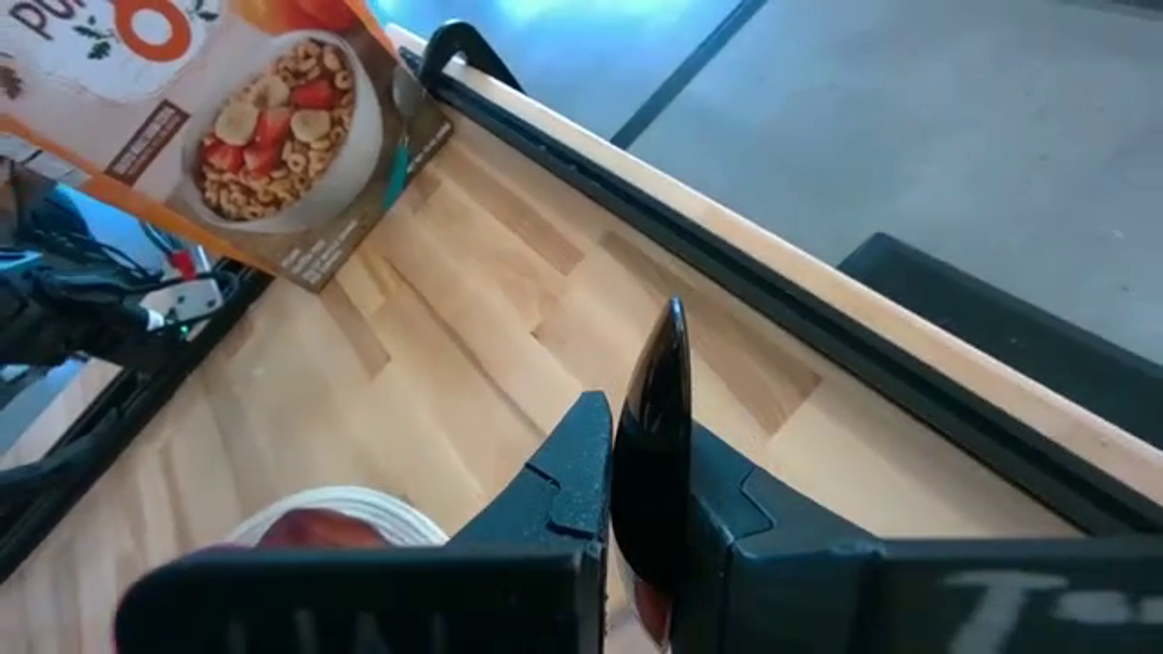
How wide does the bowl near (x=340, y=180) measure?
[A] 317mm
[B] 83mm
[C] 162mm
C

